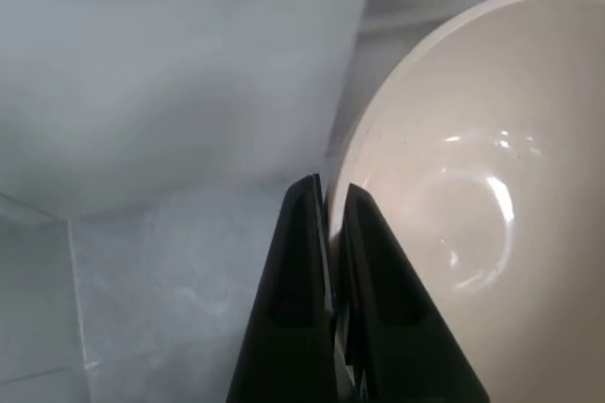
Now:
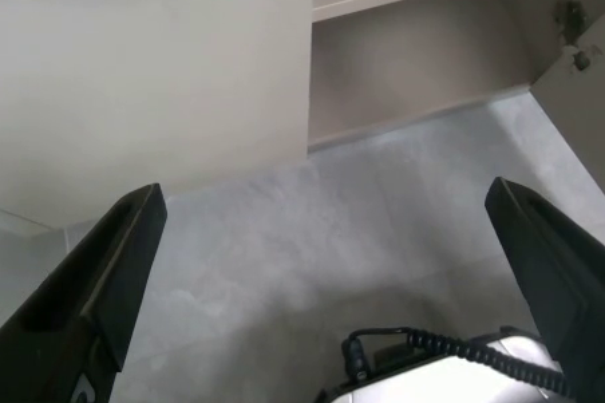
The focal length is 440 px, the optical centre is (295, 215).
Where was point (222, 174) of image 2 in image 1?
[236, 174]
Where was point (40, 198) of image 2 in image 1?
[51, 189]
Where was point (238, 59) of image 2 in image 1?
[274, 65]
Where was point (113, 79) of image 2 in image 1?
[145, 78]
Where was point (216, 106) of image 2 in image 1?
[242, 109]
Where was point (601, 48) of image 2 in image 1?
out of view
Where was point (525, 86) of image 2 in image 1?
hidden
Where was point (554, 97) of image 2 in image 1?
hidden
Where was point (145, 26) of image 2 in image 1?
[187, 27]
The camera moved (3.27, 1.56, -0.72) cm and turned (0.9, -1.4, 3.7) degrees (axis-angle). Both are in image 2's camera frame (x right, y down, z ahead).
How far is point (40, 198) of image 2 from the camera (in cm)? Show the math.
Same point in image 1: (51, 189)
Lens distortion: small
With the camera's turn undone = (51, 189) rotated by (-0.9, 1.4, -3.7) degrees = (64, 211)
Shift in x = 64 - 40 = 24 px
Pixels from centre = 64 - 295 = -231 px
Depth = (focal length * move right - pixels from centre * move ahead) / shift = (440 * 3.27 - (-231) * (-0.72)) / 24 = (1438.8 - 166.32) / 24 = 1272.48 / 24 = 53.0 cm
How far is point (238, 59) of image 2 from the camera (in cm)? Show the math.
Same point in image 1: (274, 65)
Lens distortion: small
With the camera's turn undone = (274, 65) rotated by (-0.9, 1.4, -3.7) degrees = (275, 74)
Shift in x = 275 - 238 = 37 px
Pixels from centre = 275 - 295 = -20 px
Depth = (focal length * move right - pixels from centre * move ahead) / shift = (440 * 3.27 - (-20) * (-0.72)) / 37 = (1438.8 - 14.4) / 37 = 1424.4 / 37 = 38.5 cm
